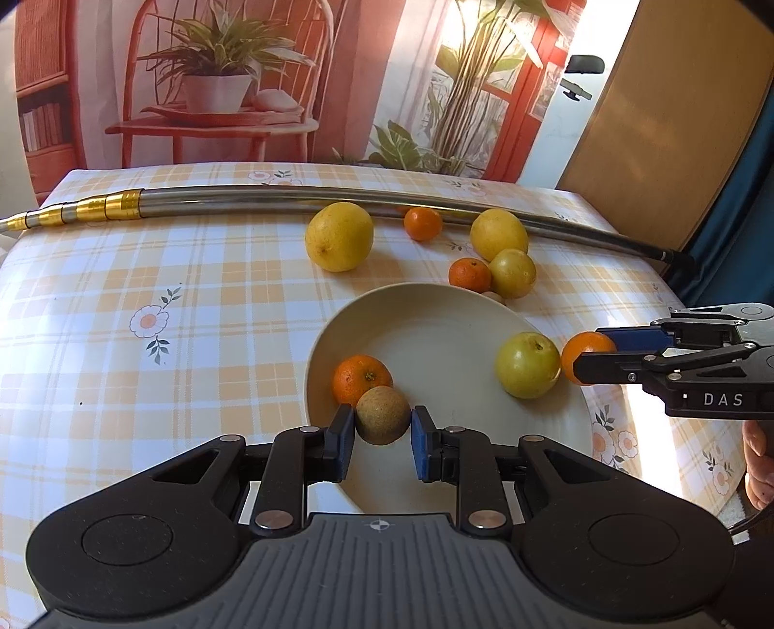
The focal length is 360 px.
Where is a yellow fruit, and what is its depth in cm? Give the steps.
Location: (514, 274)
Endpoints: (512, 248), (512, 298)
Size in pixels = 298 - 248 = 50 px
Real size ~ 4.5 cm
Distance from the camera = focal length * real size / size in pixels = 360 * 4.5 / 50 = 32.4 cm
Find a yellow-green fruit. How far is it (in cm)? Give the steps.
Location: (339, 234)
Endpoints: (305, 237), (373, 237)
Size in pixels = 373 - 305 = 68 px
Real size ~ 5.4 cm
Distance from the camera = focal length * real size / size in pixels = 360 * 5.4 / 68 = 28.6 cm
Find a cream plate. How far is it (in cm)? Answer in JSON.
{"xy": [439, 337], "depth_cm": 26.9}
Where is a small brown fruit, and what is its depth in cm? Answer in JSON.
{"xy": [382, 418], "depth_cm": 14.5}
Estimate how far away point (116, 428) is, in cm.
16.9
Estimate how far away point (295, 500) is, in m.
0.067
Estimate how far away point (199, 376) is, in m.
0.210
